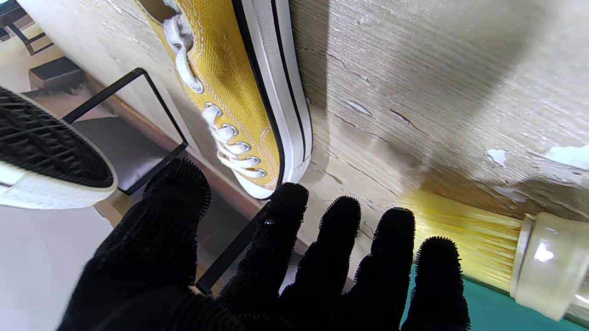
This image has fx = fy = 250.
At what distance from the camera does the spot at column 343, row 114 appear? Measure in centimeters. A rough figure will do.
16 centimeters.
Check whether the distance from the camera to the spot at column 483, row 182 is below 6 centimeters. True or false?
False.
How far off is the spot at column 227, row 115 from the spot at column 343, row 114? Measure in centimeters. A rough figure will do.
7 centimeters.
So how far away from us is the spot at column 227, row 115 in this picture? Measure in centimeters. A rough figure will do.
15 centimeters.
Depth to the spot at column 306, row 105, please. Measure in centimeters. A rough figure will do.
17 centimeters.
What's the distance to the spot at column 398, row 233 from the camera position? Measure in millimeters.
112 millimeters.
